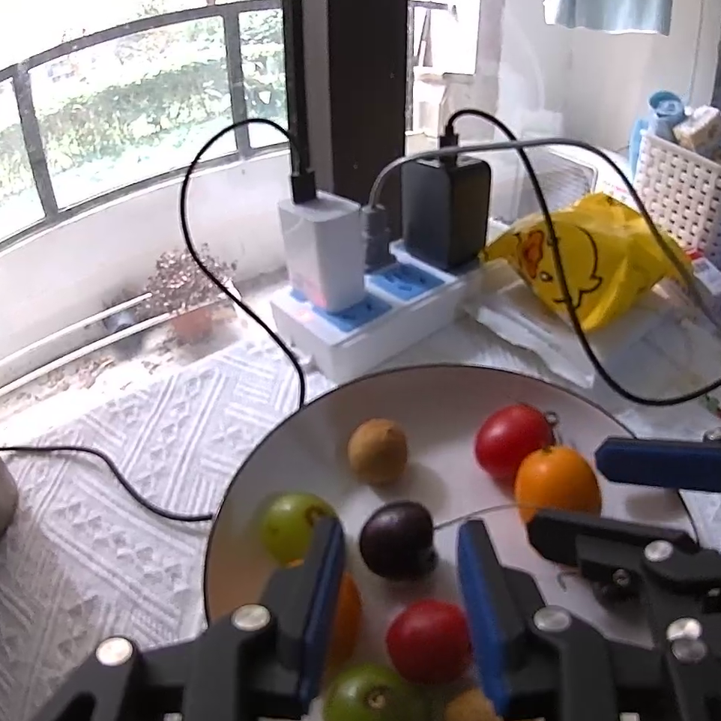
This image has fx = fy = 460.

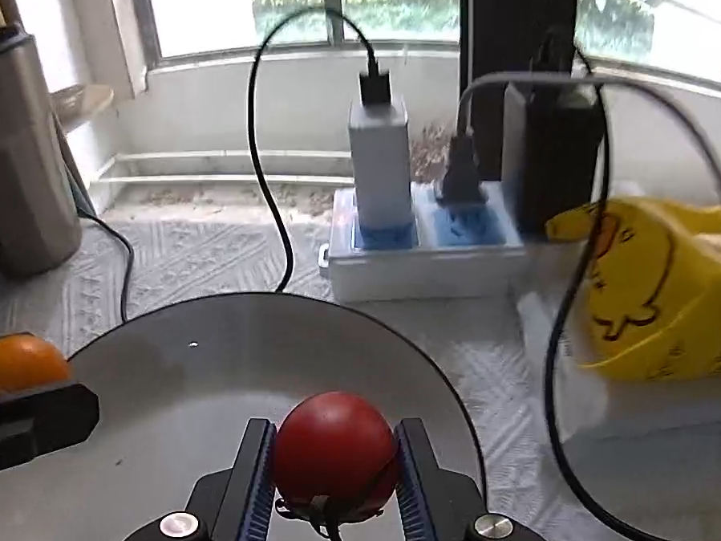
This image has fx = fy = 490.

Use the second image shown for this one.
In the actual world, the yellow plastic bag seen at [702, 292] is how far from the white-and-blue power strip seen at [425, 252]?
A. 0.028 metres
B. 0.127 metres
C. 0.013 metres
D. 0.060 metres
B

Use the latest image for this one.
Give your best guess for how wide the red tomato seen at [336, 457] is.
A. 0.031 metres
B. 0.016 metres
A

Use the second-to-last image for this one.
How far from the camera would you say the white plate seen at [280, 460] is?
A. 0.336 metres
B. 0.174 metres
B

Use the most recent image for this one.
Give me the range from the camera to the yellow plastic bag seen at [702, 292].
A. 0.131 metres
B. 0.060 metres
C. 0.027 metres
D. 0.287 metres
A

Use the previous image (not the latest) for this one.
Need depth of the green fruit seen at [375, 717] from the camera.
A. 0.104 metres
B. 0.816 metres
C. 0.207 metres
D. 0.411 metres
A

